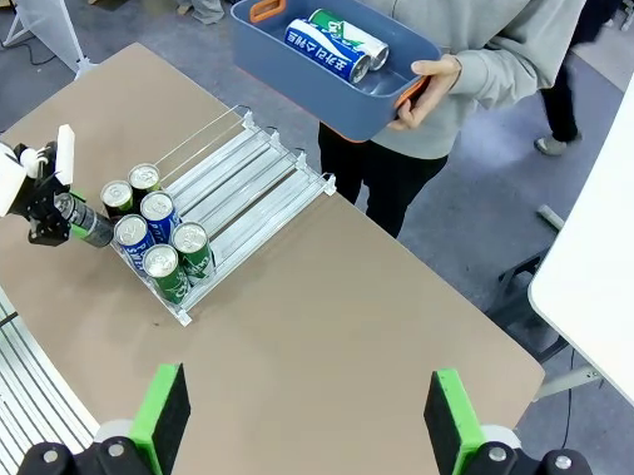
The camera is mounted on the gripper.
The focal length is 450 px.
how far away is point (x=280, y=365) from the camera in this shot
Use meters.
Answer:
0.699 metres
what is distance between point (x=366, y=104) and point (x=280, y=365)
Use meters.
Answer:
0.418 metres
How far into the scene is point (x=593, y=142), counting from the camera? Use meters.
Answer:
2.274 metres
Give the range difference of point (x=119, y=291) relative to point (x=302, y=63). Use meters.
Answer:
0.112 metres
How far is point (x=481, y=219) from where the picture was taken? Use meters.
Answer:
1.932 metres
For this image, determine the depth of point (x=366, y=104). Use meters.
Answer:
0.593 metres
